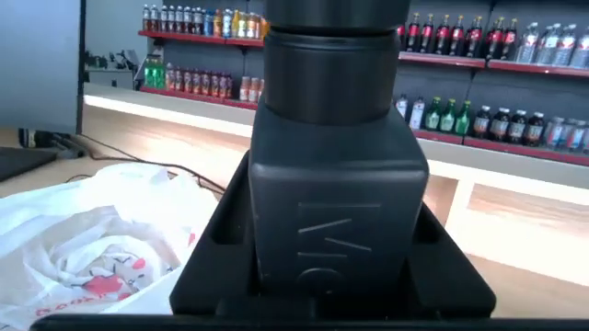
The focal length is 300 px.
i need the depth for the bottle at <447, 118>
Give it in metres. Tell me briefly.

It's roughly 1.76 m from the lens.

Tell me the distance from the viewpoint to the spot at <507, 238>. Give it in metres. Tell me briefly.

0.45 m from the camera.

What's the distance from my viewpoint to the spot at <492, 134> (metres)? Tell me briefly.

1.70 m.

